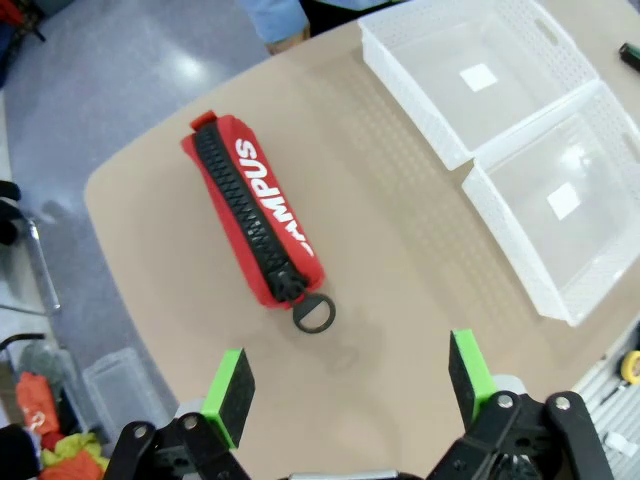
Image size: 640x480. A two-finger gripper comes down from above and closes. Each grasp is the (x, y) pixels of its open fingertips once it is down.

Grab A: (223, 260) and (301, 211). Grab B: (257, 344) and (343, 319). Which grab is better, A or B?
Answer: A

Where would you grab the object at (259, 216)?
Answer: [[220, 248], [310, 218]]

